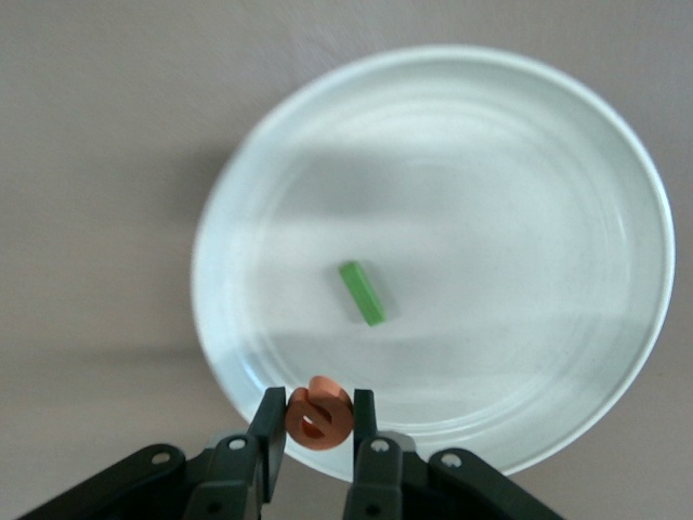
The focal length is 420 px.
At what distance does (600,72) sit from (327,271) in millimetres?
139

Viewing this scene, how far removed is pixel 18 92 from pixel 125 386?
0.471ft

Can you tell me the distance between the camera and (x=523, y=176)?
176mm

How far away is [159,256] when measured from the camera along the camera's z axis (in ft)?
0.635

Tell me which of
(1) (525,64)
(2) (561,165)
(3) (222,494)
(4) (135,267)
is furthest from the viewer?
(4) (135,267)

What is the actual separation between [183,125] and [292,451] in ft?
0.510

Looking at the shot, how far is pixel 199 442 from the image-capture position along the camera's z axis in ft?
0.749

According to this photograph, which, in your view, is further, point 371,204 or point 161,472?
point 371,204

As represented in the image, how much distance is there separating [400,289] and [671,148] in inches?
5.12

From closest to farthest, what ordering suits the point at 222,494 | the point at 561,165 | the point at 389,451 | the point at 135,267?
the point at 222,494, the point at 389,451, the point at 561,165, the point at 135,267

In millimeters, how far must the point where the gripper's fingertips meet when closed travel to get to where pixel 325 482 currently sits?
98

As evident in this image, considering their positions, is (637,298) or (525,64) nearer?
(525,64)

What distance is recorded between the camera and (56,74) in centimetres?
16.9

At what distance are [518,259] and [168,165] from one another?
0.160m

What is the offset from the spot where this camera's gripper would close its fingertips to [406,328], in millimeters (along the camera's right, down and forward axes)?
(38, -28, 35)

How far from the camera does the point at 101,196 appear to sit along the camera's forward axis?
185 millimetres

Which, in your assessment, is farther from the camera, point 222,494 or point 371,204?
point 371,204

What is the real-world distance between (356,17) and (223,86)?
2.34 inches

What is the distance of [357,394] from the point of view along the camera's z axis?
0.500 feet

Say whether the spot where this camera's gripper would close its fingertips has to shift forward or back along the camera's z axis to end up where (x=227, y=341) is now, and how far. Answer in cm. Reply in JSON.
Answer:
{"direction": "forward", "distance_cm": 2.2}

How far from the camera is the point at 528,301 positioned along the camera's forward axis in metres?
0.194

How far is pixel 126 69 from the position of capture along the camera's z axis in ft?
0.552

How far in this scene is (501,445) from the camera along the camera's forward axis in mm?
206

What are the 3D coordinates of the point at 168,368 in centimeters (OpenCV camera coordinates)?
(-9.3, 5.5, 21.3)

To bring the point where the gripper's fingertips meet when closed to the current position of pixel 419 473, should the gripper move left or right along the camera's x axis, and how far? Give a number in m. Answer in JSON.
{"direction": "right", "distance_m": 0.030}

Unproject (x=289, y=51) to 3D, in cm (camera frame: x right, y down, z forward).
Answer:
(-2.4, -8.4, 16.6)

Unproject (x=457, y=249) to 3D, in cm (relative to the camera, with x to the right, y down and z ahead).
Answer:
(4.8, -0.5, 18.7)
